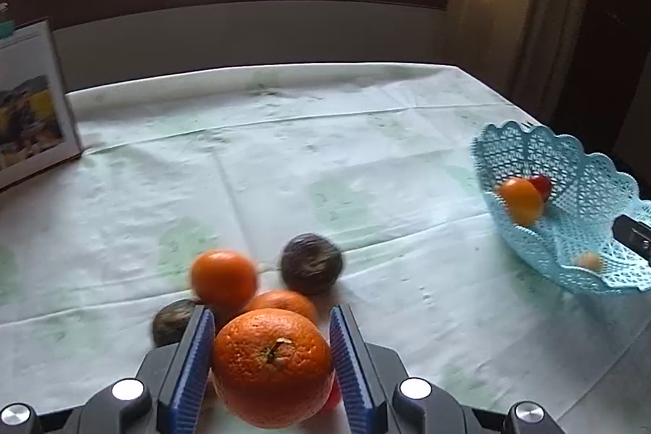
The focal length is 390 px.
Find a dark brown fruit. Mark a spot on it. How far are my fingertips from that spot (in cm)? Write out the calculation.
Where the fingertips would meet: pixel (270, 318), depth ≈ 13.1 cm
Dark brown fruit: pixel (308, 262), depth ≈ 23.6 cm
Ahead = object depth - fingertip depth = 23.6 - 13.1 = 10.5 cm
Right of the fingertips ≈ 2.3 cm
Down from the fingertips ≈ -0.7 cm
Straight-line distance = sqrt(ahead^2 + right^2 + down^2) = sqrt(10.5^2 + 2.3^2 + (-0.7)^2) = 10.8 cm
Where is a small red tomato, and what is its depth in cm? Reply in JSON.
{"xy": [540, 180], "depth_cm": 30.5}
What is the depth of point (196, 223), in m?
0.287
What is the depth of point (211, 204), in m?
0.302
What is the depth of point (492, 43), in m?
0.767
